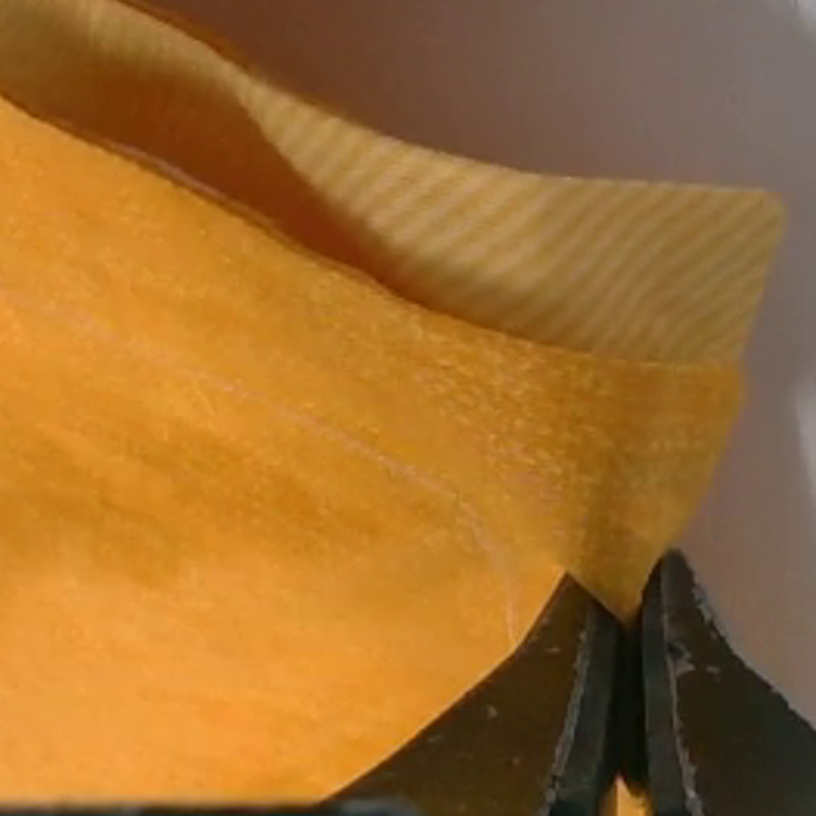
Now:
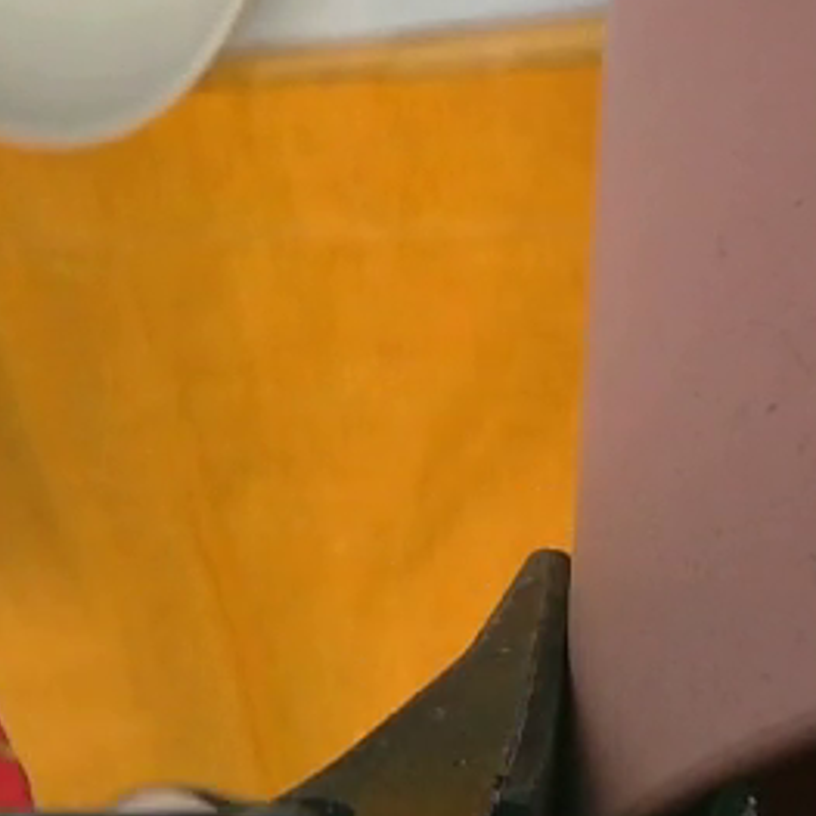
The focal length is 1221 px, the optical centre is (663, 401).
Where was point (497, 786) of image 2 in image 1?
on the gripper
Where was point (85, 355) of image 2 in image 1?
out of view
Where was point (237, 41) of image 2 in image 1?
out of view
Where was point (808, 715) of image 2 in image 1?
moved
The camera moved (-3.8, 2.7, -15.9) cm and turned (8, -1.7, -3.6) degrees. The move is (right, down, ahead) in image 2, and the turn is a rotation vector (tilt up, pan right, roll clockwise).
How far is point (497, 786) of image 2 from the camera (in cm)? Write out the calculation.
Match in image 1: it moves with the camera, so can't triangulate
Depth by eye ≈ 8.0 cm
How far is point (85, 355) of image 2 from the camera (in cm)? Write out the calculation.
Match in image 1: out of view, so can't triangulate
Depth by eye ≈ 41.6 cm
